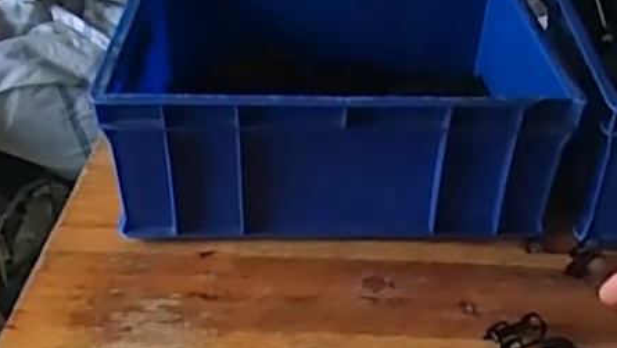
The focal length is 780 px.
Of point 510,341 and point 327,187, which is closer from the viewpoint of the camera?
point 510,341

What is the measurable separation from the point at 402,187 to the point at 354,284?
80 mm

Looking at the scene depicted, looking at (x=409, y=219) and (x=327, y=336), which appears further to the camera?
(x=409, y=219)

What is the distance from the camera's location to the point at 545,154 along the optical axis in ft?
1.851

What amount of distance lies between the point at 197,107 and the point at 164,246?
12.5 centimetres

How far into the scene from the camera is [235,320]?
52.6cm

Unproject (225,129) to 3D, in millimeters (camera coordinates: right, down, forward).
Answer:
(-56, -30, 529)

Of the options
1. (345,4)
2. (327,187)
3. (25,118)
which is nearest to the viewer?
(327,187)

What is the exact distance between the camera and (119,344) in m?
0.510

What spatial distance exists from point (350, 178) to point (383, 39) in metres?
0.216

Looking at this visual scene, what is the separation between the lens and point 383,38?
729 millimetres

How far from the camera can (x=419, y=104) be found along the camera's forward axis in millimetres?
522

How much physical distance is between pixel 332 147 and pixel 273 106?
0.053m

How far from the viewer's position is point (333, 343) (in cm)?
51.0

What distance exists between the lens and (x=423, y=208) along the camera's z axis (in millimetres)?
579

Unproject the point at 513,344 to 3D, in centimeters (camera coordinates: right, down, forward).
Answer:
(13.5, 11.2, 50.5)

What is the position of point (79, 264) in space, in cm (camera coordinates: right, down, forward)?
(-16.5, 6.5, 56.9)

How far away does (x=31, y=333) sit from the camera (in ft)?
1.694

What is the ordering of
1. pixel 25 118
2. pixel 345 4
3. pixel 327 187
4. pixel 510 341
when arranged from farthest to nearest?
pixel 25 118 > pixel 345 4 > pixel 327 187 > pixel 510 341

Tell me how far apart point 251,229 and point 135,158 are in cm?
10.2

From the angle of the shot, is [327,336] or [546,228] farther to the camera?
[546,228]

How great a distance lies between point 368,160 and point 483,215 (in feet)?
0.348

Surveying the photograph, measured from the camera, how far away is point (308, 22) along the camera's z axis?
72.1 centimetres
